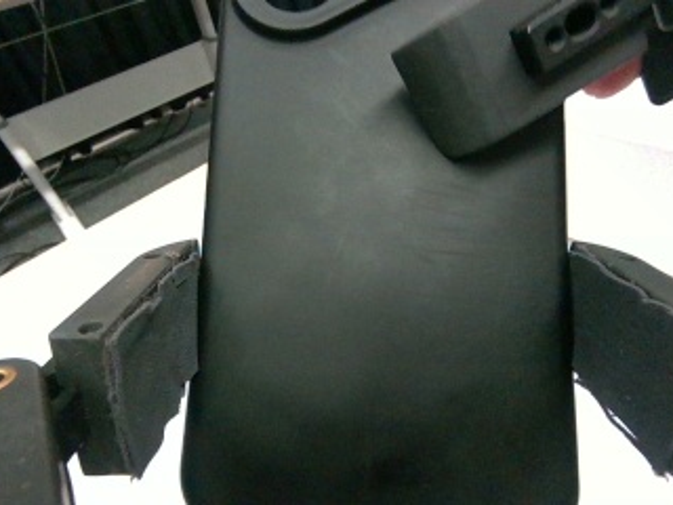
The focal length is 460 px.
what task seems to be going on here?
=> A gripper seems to be holding or handling a black phone case.
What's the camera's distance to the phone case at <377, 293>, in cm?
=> around 8.7 cm
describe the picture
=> Close-up of the back of a black phone case between dark padded gripper fingers, with another black block-shaped part over its upper right, a bright white surface behind and a metal frame at upper left.
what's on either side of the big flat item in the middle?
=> There's a dark padded gripper finger next to it on both the left and right.
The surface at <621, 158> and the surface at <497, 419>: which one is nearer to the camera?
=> the surface at <497, 419>
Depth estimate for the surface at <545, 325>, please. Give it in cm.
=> around 8.5 cm
